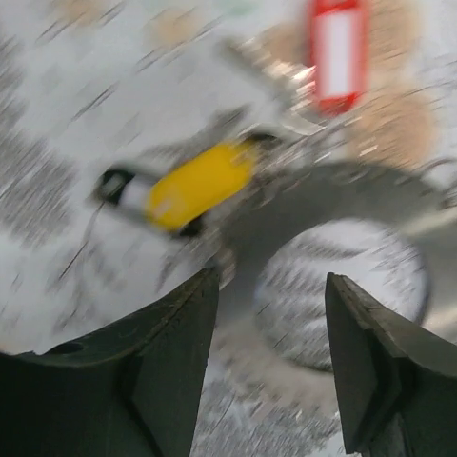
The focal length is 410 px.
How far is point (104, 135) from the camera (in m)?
0.17
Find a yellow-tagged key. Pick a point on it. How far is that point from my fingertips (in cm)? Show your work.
Where the fingertips would meet: pixel (268, 284), depth ≈ 14.9 cm
Yellow-tagged key: pixel (214, 175), depth ≈ 16.7 cm
Forward = object depth − fingertip depth = 16.7 − 14.9 = 1.8 cm
Right of the fingertips ≈ -2.2 cm
Down from the fingertips ≈ -4.2 cm
Distance = √(forward² + right² + down²) = √(1.8² + (-2.2)² + (-4.2)²) = 5.1 cm
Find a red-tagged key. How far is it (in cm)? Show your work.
Location: (338, 19)
Edges: (310, 58), (366, 58)
Size in pixels = 366 − 310 = 56 px
Real size ≈ 2.2 cm
Distance from the camera = focal length × real size / size in pixels = 410 × 2.2 / 56 = 16.1 cm
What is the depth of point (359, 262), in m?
0.20
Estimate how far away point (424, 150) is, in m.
0.18
